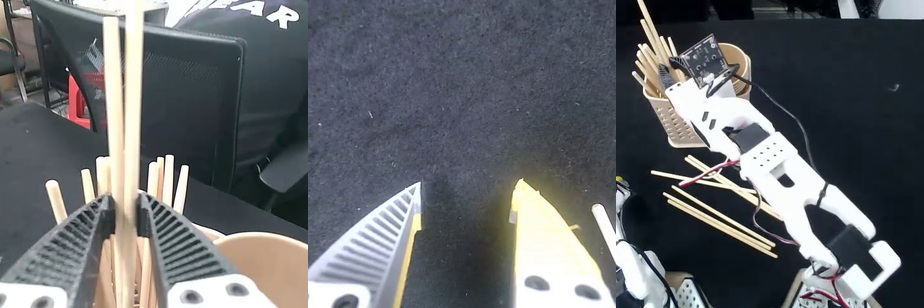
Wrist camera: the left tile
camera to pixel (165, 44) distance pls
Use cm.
37.0 centimeters
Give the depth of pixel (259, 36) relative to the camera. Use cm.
62.8 centimeters
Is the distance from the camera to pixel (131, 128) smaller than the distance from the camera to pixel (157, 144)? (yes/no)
yes
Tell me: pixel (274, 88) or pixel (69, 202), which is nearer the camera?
pixel (69, 202)
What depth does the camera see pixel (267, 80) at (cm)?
62.7 centimeters
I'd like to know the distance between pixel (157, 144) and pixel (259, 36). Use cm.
32.2 centimeters
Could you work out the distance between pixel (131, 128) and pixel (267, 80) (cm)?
58.3 centimeters
